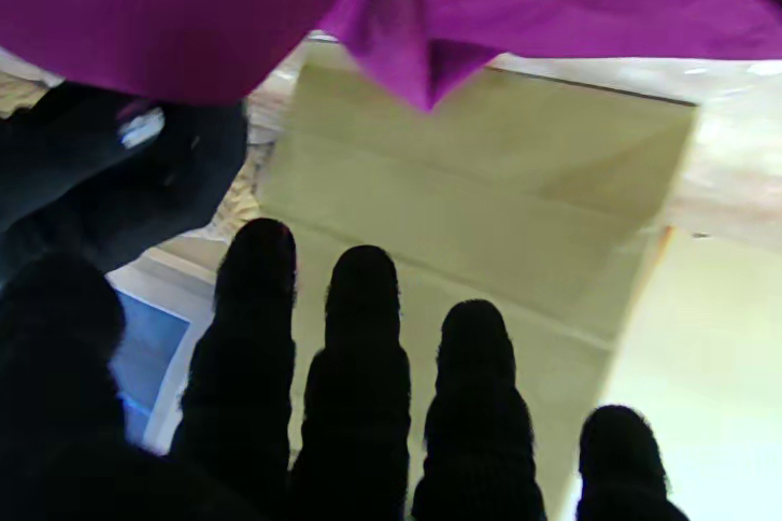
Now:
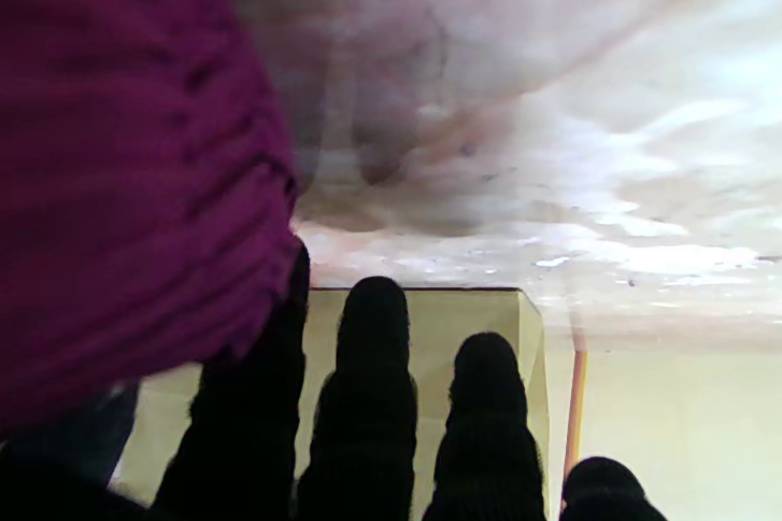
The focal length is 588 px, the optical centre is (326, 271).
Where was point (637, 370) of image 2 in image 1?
[719, 261]
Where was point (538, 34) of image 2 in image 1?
out of view
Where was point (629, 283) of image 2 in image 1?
out of view
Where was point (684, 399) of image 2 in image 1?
[756, 298]
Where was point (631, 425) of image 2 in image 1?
[694, 310]
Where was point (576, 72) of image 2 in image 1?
out of view
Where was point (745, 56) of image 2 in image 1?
out of view
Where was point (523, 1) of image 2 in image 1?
out of view
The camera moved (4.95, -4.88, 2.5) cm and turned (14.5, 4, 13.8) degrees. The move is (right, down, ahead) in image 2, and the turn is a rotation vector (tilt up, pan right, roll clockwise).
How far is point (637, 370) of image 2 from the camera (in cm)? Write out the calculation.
In image 1: (719, 261)
Lens distortion: small
Without the rotation = (719, 261) rotated by (-14.5, -4, -13.8) degrees = (670, 321)
Parallax in y = 321 − 370 = -49 px
Pixels from centre = 321 − 271 = 50 px
Depth = (focal length × move down − pixels from centre × move ahead) / parallax = (588 × (-4.88) − 50 × 2.5) / (-49) = (-2869.44 − 125) / (-49) = -2994.44 / (-49) = 61.1 cm
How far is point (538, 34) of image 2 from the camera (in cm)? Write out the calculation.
In image 1: out of view, so can't triangulate
Estimated depth ≈ 7.8 cm
